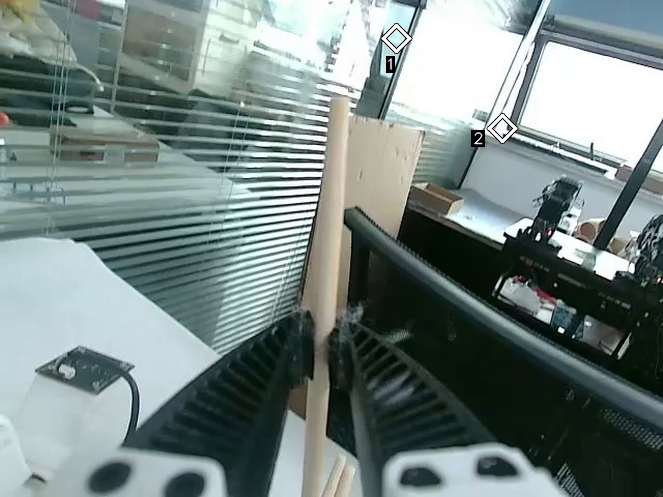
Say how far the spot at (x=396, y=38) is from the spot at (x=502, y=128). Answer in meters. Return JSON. {"estimate_m": 1.19}
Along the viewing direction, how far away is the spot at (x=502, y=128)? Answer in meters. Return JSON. {"estimate_m": 2.31}
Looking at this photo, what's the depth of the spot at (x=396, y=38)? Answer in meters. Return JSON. {"estimate_m": 1.31}
